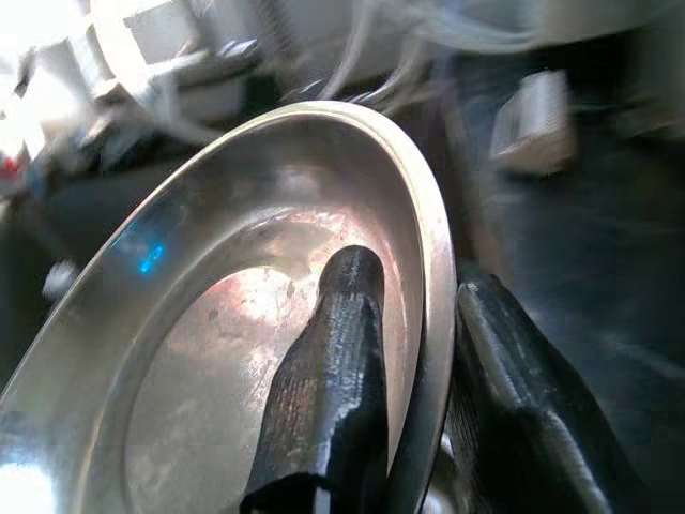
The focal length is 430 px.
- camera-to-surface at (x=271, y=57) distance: 411mm
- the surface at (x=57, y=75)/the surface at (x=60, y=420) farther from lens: the surface at (x=57, y=75)
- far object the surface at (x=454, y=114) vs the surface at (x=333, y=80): the surface at (x=333, y=80)
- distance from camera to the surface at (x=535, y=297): 168mm
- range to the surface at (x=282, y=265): 166mm
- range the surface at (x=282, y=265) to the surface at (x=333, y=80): 283mm
